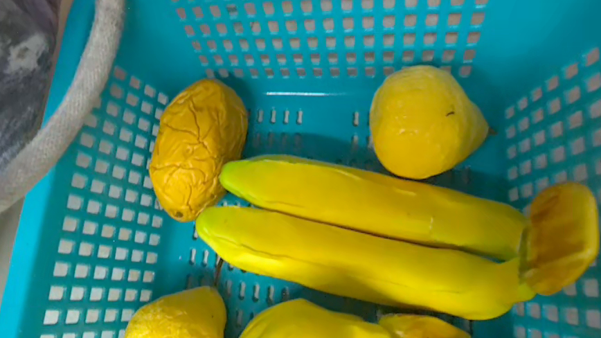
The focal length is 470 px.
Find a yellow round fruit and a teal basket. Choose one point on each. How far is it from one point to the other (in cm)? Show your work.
Yellow round fruit: pixel (428, 127), depth ≈ 23.2 cm
Teal basket: pixel (516, 1), depth ≈ 21.6 cm
Difference in the image plane ≈ 6.5 cm
Depth difference = 23.2 − 21.6 = 1.6 cm
Distance = √(difference in the image plane² + depth difference²) = √(6.5² + 1.6²) = 6.7 cm
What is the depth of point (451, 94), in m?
0.235
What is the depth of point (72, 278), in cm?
24.1
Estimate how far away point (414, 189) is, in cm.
24.9
